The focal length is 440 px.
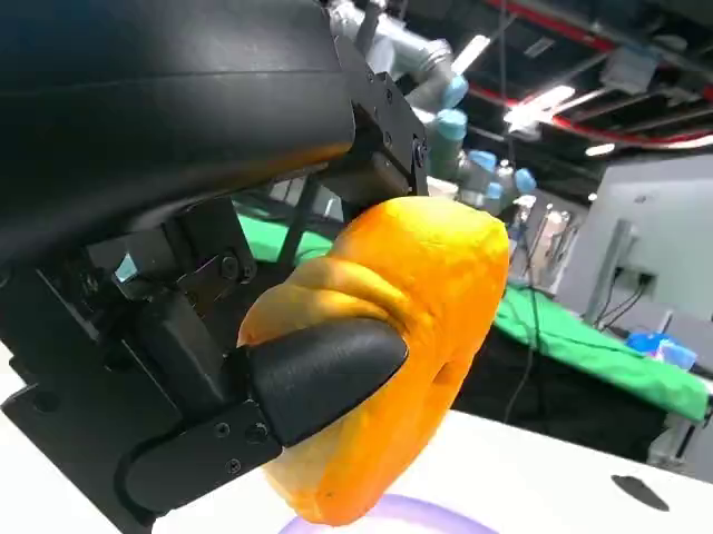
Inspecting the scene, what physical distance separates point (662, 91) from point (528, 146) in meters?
2.063

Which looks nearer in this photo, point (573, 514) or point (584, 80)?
point (573, 514)

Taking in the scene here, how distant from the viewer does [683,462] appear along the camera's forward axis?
2.084ft

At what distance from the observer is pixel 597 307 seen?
125.1 cm

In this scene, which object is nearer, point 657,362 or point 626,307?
point 657,362

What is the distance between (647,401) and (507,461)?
1.159 ft

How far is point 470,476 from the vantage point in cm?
38.9

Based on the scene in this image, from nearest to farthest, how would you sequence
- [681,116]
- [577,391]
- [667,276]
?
[577,391]
[667,276]
[681,116]

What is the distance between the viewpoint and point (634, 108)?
478.6 cm

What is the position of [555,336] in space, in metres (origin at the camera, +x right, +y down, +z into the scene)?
(0.324, 0.115, 0.735)

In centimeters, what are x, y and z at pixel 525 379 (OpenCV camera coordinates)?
(25.6, 17.6, 68.8)

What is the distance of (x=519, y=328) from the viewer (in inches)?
28.03

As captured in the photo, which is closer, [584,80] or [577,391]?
[577,391]

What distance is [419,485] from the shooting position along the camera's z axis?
0.347 metres

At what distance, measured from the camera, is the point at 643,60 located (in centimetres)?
367.1

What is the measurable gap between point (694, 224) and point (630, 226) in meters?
0.180

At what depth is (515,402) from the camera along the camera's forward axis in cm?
69.2

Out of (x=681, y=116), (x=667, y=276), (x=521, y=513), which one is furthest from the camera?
(x=681, y=116)

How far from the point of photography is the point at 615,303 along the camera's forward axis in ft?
4.156

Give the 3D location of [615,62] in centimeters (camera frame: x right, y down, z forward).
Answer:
(215.0, -176.0, 368.5)

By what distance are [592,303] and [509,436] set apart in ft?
2.985

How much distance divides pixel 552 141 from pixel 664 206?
17.185ft

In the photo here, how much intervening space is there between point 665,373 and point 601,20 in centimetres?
375.8
